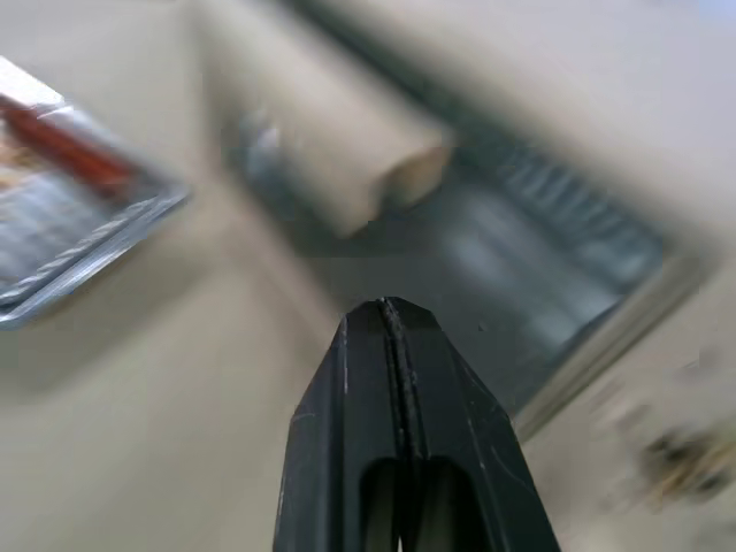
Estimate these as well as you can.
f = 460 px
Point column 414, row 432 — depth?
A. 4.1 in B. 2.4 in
B

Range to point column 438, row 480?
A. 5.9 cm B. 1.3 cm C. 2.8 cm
A

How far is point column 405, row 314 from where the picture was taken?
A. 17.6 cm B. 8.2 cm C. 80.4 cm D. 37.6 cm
B

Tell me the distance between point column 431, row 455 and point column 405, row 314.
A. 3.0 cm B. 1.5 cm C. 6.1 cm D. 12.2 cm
A

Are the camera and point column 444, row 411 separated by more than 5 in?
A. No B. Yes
A

